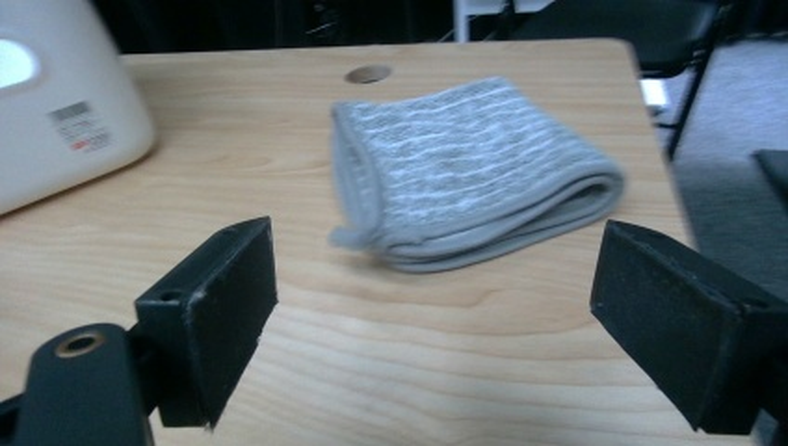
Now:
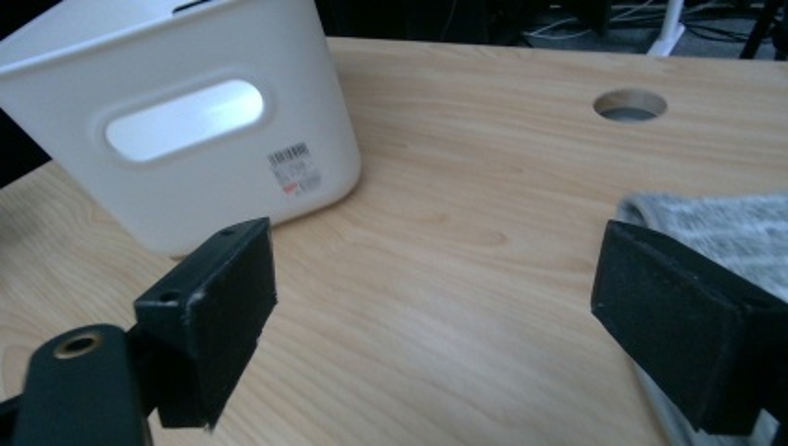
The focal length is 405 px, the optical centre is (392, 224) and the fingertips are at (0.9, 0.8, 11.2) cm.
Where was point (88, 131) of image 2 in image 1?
out of view
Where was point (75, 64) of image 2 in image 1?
out of view
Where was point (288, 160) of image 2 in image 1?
[71, 119]
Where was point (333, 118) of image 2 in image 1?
[112, 81]
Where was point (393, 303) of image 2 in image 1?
[178, 213]
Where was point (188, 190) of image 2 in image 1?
out of view
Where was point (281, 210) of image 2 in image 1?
[74, 169]
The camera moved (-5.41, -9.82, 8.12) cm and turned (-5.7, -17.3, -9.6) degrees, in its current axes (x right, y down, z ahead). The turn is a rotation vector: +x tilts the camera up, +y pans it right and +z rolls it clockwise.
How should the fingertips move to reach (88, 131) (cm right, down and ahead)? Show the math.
Match in image 1: out of view, so can't triangulate
Depth ≈ 20.8 cm
Right of the camera ≈ -15.8 cm
Down from the camera ≈ -4.8 cm
From the fingertips = (right, down, depth) − fingertips = (-15.8, -4.8, 20.8) − (0.9, 0.8, 11.2) = (-16.7, -5.6, 9.6) cm
Between the fingers? no
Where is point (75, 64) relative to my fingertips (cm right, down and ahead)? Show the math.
Match in image 1: out of view, so can't triangulate
Depth ≈ 18.6 cm
Right of the camera ≈ -14.7 cm
Down from the camera ≈ -7.4 cm
From the fingertips = (right, down, depth) − fingertips = (-14.7, -7.4, 18.6) − (0.9, 0.8, 11.2) = (-15.6, -8.2, 7.4) cm
Between the fingers? no
